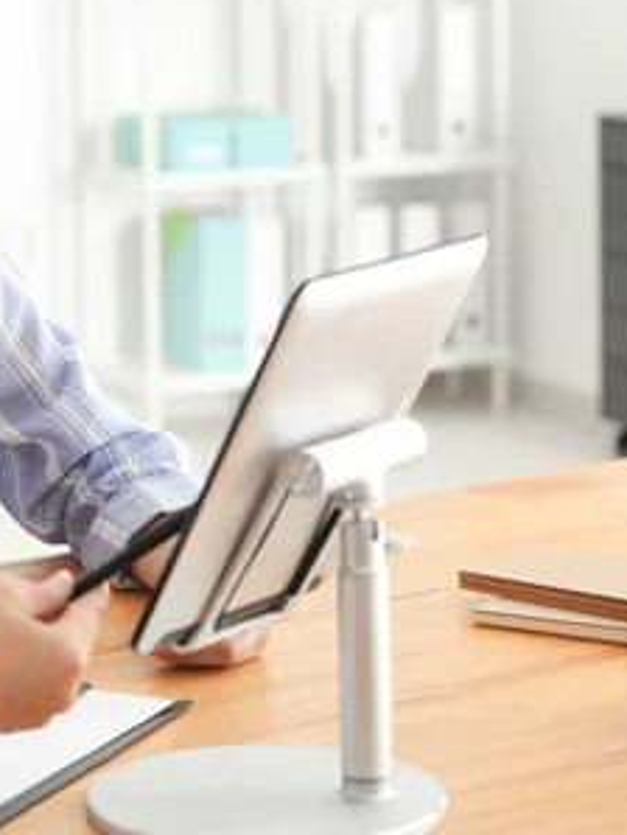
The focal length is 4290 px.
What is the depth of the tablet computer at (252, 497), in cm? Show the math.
Edges: (484, 238), (140, 653)
Real span ≈ 43.2 cm
Span in the image = √((484 − 140)² + (653 − 238)²) = 539 px
Depth = focal length × real span / span in the image = 4290 × 43.2 / 539 = 343.8 cm
